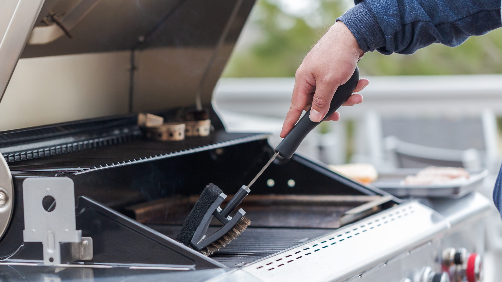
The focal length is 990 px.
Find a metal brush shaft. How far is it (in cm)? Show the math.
Pixel: (244, 191)
Edges: (222, 216), (277, 153)
Span in the image = sqrt((277 - 222)**2 + (216 - 153)**2) = 84 px
True span ~ 14.2 cm
Distance = focal length * true span / span in the image = 990 * 14.2 / 84 = 167.4 cm
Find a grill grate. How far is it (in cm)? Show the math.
Pixel: (128, 154)
Edges: (12, 169), (265, 136)
Span in the image = sqrt((265 - 12)**2 + (169 - 136)**2) = 255 px
True span ~ 46.8 cm
Distance = focal length * true span / span in the image = 990 * 46.8 / 255 = 181.7 cm
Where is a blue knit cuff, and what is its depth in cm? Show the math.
Pixel: (363, 27)
Edges: (350, 8), (379, 48)
Span in the image = sqrt((379 - 350)**2 + (48 - 8)**2) = 49 px
True span ~ 8.7 cm
Distance = focal length * true span / span in the image = 990 * 8.7 / 49 = 175.8 cm
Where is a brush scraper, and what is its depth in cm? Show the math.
Pixel: (216, 195)
Edges: (189, 245), (358, 74)
Span in the image = sqrt((358 - 189)**2 + (245 - 74)**2) = 240 px
True span ~ 40.7 cm
Distance = focal length * true span / span in the image = 990 * 40.7 / 240 = 167.9 cm
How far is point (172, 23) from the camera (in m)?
2.093
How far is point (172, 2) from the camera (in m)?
2.030
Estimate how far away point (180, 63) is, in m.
2.180
